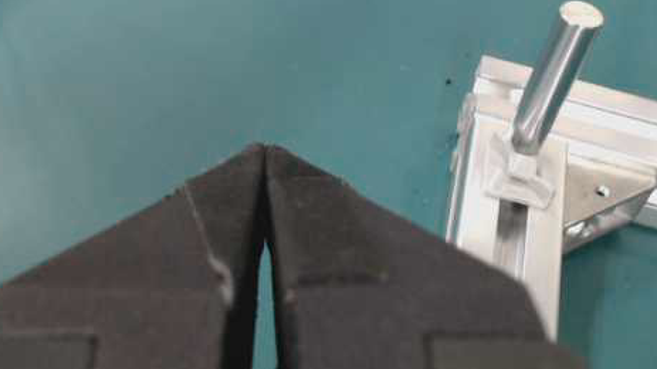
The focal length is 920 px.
Q: Can you estimate how wide the corner pin at (558, 75) actually is in inches?
A: 0.4 inches
Q: Give the depth of the corner pin at (558, 75) relative to the camera. [inches]
A: 10.1 inches
